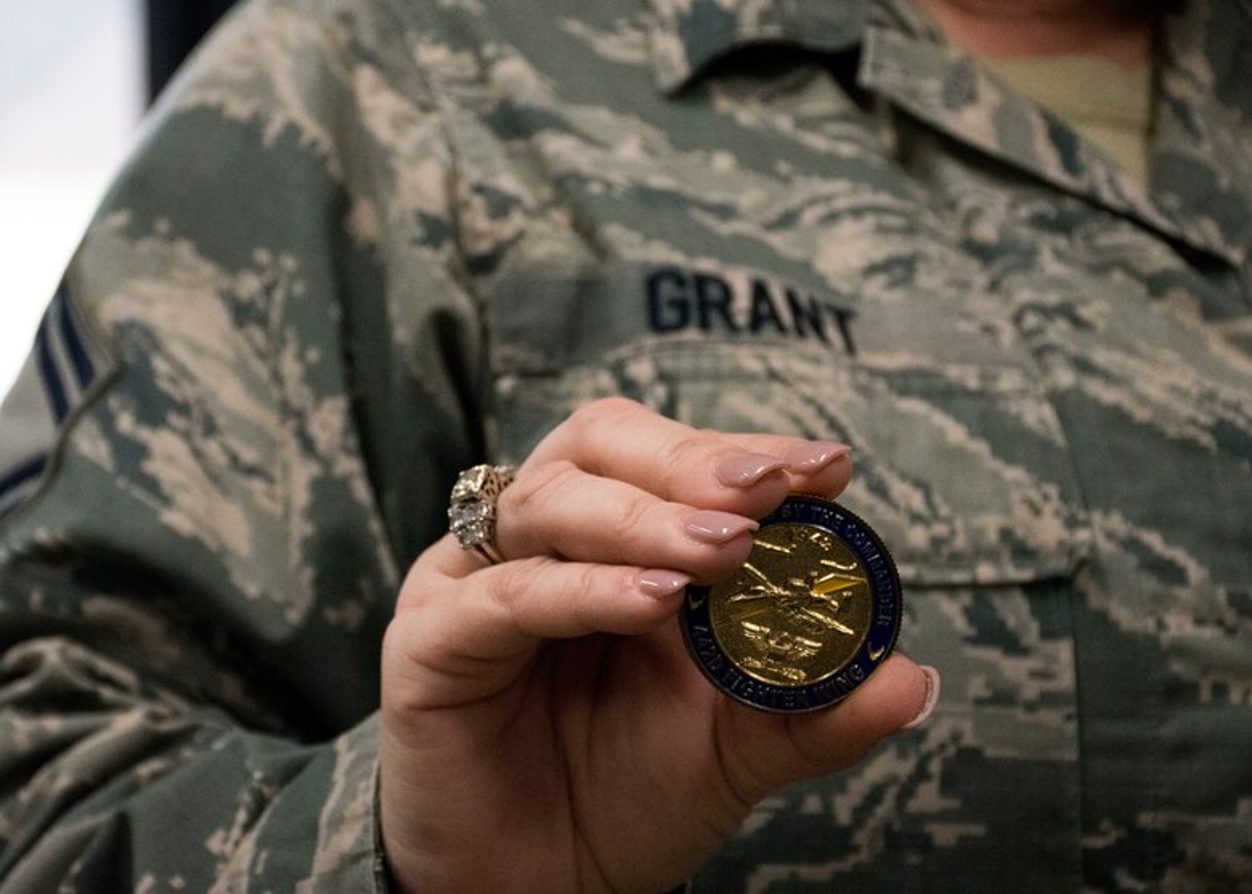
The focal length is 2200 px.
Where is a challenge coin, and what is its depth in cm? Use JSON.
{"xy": [798, 610], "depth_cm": 43.1}
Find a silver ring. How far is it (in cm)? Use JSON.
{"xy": [479, 509], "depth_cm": 44.0}
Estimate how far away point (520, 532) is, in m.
0.428
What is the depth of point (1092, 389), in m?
0.556
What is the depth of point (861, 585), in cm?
43.2
